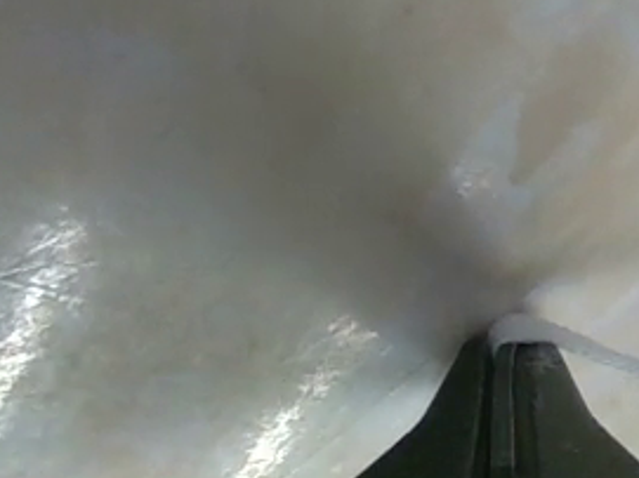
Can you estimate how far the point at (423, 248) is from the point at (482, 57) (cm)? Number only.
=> 2.9
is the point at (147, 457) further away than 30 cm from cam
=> No.
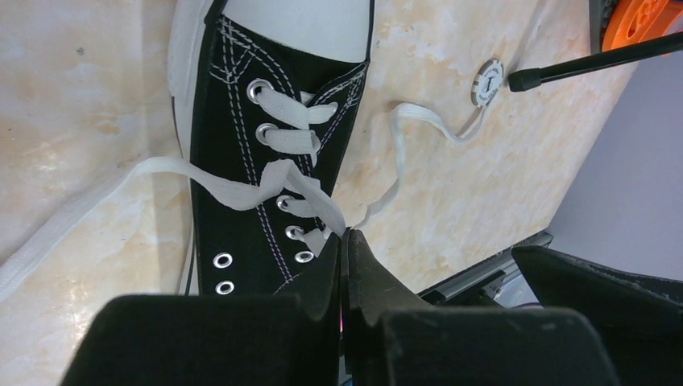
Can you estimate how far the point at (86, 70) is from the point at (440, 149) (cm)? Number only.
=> 24.7
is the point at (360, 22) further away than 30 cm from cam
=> No.
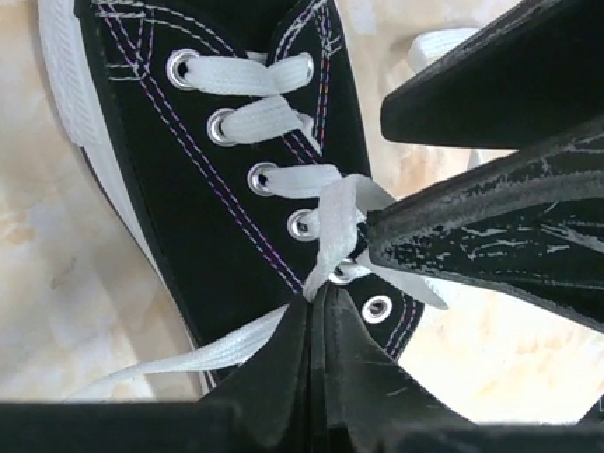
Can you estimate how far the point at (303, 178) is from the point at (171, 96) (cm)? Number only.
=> 3.9
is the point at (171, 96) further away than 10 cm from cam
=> Yes.
